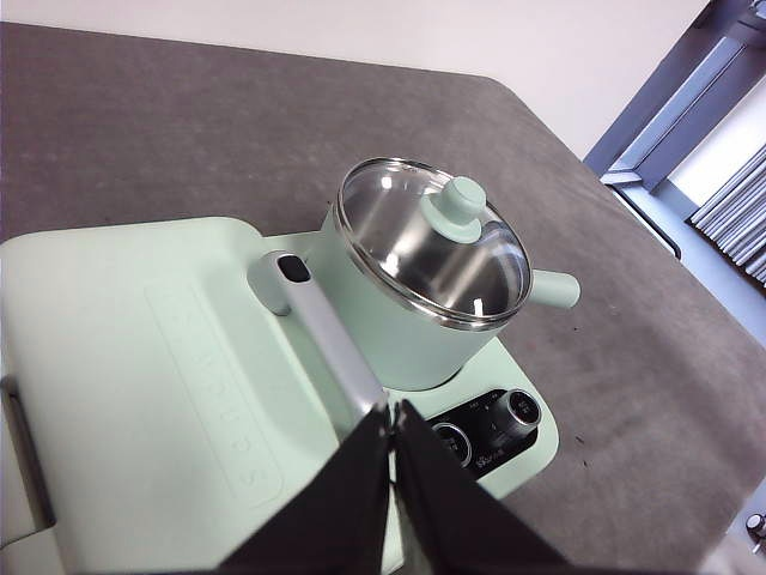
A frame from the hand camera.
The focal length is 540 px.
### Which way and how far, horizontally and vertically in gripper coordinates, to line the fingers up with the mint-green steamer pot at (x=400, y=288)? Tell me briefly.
Shift 0.2 inches right and 1.8 inches down.

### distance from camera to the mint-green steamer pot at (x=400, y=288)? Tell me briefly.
Approximately 13.2 inches.

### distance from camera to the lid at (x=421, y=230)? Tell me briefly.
Approximately 14.8 inches.

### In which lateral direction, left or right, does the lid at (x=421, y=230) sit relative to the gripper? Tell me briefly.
For the lid at (x=421, y=230), it's right.

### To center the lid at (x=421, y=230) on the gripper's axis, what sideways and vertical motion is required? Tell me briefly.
You'd move 0.8 inches right and 0.9 inches down.

